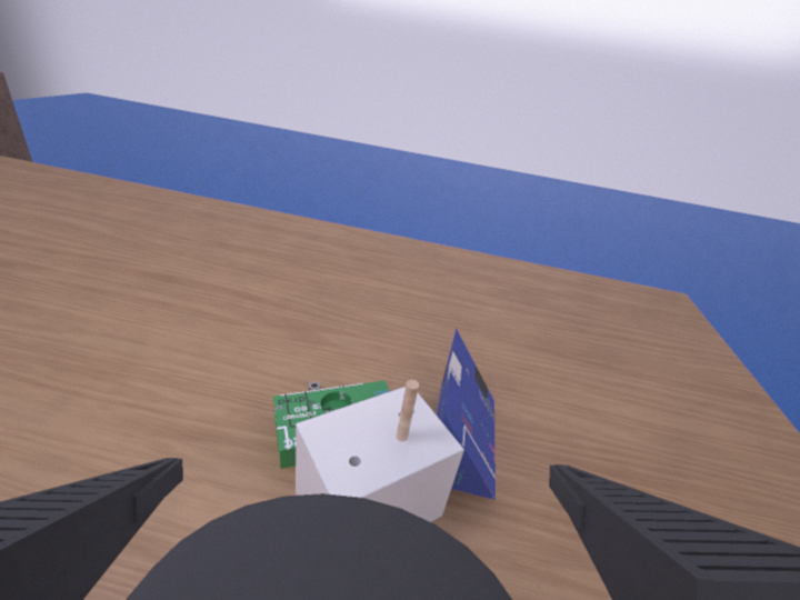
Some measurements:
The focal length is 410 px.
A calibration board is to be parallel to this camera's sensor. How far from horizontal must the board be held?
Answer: About 58°
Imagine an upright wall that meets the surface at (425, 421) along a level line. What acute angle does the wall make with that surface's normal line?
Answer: About 0°
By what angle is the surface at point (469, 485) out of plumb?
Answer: About 0°
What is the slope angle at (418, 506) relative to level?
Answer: About 90°
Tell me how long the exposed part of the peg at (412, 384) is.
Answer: About 2 in
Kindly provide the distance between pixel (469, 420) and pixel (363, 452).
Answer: About 4 in
